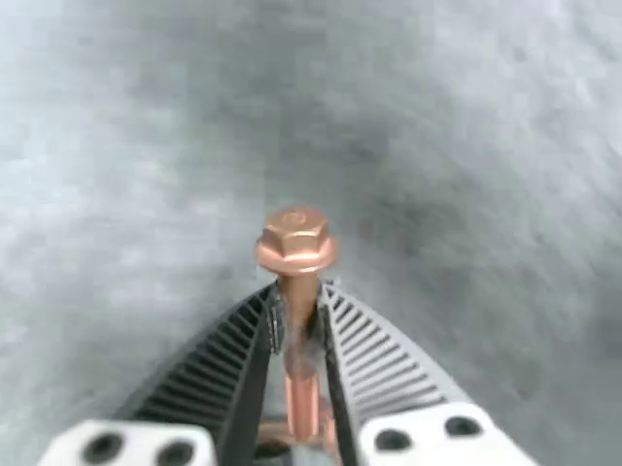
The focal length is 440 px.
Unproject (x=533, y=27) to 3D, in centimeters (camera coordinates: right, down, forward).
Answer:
(7.7, -7.2, 15.3)

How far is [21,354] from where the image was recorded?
0.197 metres

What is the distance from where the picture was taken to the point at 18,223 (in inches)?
7.77

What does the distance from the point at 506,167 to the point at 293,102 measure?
0.269ft

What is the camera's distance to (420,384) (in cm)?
8.7

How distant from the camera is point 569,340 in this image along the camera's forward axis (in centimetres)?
15.1

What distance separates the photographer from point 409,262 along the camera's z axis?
0.161 m

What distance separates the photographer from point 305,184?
0.169 meters

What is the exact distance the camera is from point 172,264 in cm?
18.1

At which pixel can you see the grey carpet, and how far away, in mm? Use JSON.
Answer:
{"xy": [486, 146], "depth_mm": 156}

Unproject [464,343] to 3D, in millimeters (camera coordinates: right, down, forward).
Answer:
(55, 39, 157)

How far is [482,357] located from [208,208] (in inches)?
4.65

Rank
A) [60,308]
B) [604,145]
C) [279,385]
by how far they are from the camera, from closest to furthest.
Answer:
[604,145] < [279,385] < [60,308]

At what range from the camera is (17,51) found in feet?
0.641

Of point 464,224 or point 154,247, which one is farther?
point 154,247

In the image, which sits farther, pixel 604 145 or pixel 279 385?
pixel 279 385

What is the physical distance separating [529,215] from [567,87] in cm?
4.5

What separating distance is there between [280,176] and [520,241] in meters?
0.091
